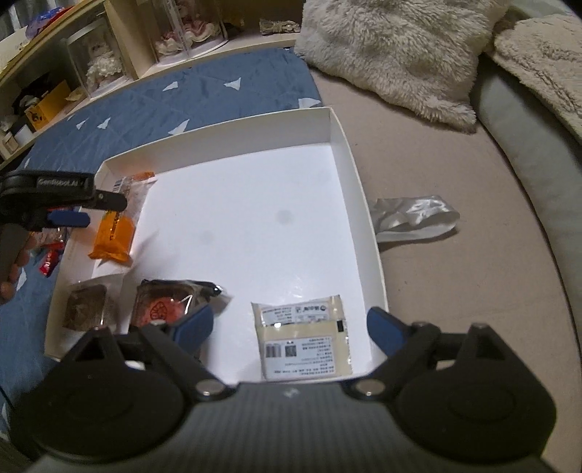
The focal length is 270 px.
Determine whether the red label at 167,302 or the box at 346,154 is closer to the camera. Between the box at 346,154 and the red label at 167,302, the nearer to the camera turns out to be the red label.
ok so the cream pack at 306,338 and the orange pack at 115,233, which one is further away from the camera in this shot For the cream pack at 306,338 versus the orange pack at 115,233, the deeper object is the orange pack.
Is the distance from the camera to the spot at pixel 311,15 greater than the distance to the dark brown pack at 86,306? yes
Is the spot at pixel 362,42 set back farther from the camera than the spot at pixel 238,267? yes
Would you say the spot at pixel 184,303 or the silver bag at 415,218 is farther from the camera? Of the spot at pixel 184,303 and the silver bag at 415,218, the more distant from the viewpoint is the silver bag at 415,218.
